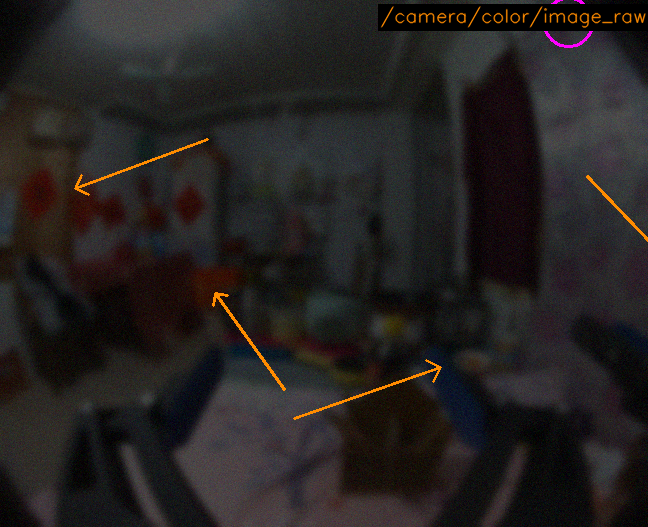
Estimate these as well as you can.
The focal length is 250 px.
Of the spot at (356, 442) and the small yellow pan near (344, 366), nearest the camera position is the spot at (356, 442).
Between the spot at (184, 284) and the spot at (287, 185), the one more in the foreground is the spot at (184, 284).
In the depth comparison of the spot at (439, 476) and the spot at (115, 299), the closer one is the spot at (439, 476).
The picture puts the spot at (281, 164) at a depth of 2.36 meters.
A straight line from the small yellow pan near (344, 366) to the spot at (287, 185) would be 2.09 meters long.
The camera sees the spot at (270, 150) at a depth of 2.34 meters.
